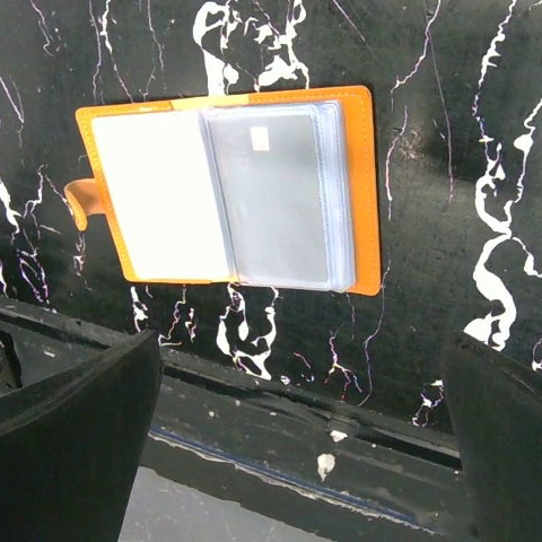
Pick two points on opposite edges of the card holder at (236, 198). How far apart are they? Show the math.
Physical span ≈ 9.7 cm
Edge pixels: (216, 97), (225, 281)
Apparent span = √((225 - 216)² + (281 - 97)²) = 184 px
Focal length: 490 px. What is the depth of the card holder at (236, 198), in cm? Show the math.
Depth = focal length · physical span / apparent span = 490 · 9.7 / 184 = 25.8 cm
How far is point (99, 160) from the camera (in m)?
0.268
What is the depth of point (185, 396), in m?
0.366
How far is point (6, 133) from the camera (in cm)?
29.5
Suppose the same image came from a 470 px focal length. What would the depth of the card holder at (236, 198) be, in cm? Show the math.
Depth = focal length · physical span / apparent span = 470 · 9.7 / 184 = 24.8 cm
